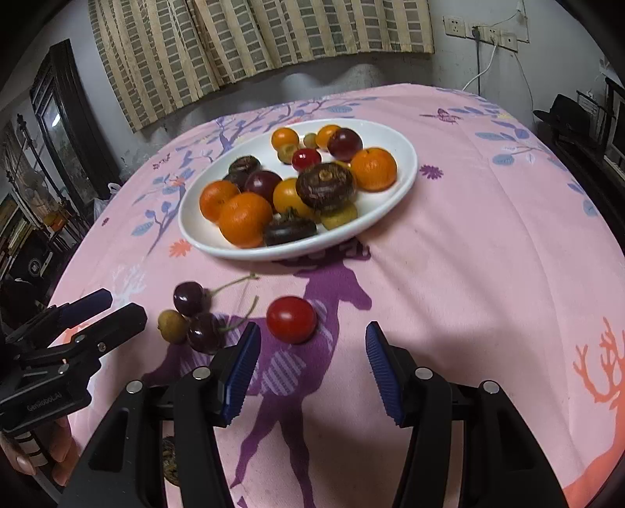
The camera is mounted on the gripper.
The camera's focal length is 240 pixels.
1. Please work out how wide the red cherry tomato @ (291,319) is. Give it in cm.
3.3 centimeters
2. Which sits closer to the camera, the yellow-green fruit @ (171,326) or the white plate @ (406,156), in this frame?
the yellow-green fruit
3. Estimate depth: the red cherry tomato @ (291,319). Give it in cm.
13.7 centimeters
